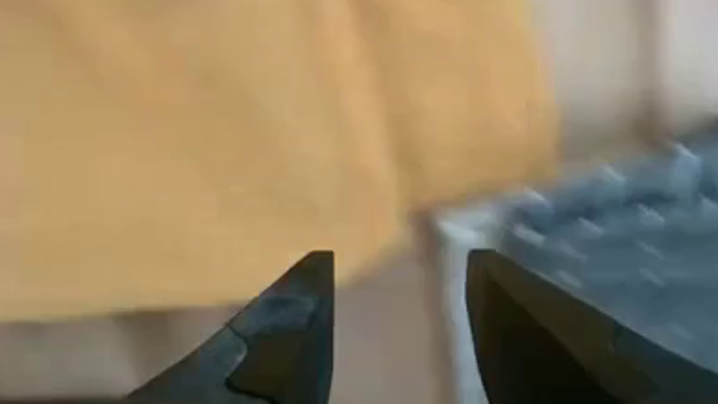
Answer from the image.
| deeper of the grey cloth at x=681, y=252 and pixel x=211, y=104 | the grey cloth at x=681, y=252 |
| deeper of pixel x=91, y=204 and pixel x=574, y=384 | pixel x=91, y=204 |
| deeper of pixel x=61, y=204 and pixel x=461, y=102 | pixel x=461, y=102 |
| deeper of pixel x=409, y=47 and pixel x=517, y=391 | pixel x=409, y=47 |
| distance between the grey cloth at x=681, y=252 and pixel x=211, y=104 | 19.1 centimeters |
